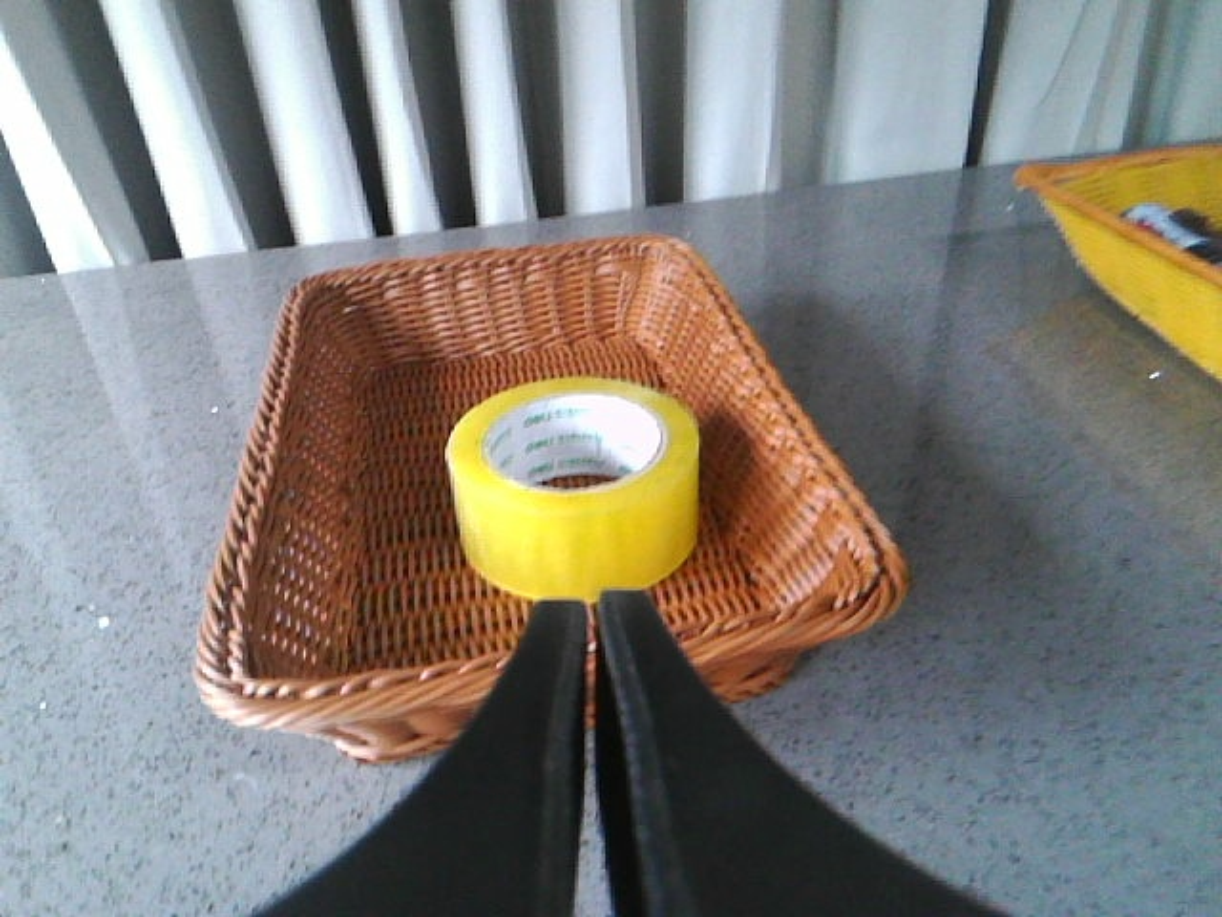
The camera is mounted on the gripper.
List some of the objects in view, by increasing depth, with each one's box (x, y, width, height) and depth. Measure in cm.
1. black object: [262, 602, 324, 315]; 6.7 cm
2. black object: [596, 592, 401, 325]; 6.7 cm
3. brown basket: [195, 237, 712, 523]; 39.6 cm
4. yellow tape roll: [447, 376, 252, 224]; 46.0 cm
5. yellow basket: [1014, 145, 208, 235]; 52.6 cm
6. white curtain: [0, 0, 1222, 275]; 73.7 cm

